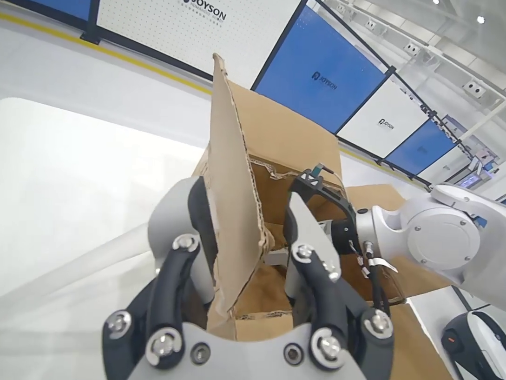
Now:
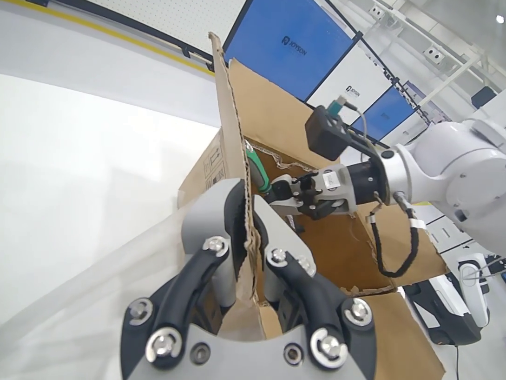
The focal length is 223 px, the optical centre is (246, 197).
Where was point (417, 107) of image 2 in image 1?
[458, 141]
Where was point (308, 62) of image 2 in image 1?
[339, 96]
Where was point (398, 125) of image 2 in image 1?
[438, 159]
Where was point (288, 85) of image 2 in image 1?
[319, 118]
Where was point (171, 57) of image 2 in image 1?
[205, 91]
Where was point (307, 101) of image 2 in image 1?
[337, 132]
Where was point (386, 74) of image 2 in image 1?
[423, 108]
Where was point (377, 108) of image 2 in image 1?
[413, 141]
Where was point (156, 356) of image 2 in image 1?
on the gripper
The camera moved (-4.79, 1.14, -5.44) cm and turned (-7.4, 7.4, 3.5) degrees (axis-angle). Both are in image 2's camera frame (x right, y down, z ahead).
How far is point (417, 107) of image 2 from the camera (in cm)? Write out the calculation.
Same point in image 1: (458, 141)
Lens distortion: too large to triangulate
Estimated depth: about 391.5 cm
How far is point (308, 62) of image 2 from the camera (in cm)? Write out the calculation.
Same point in image 1: (339, 96)
Lens distortion: small
Corrected for the turn = (339, 96) rotated by (7.4, -7.4, -3.5) degrees = (305, 59)
Parallax in x = 305 - 308 = -3 px, too small to triangulate
Estimated depth: about 262.1 cm
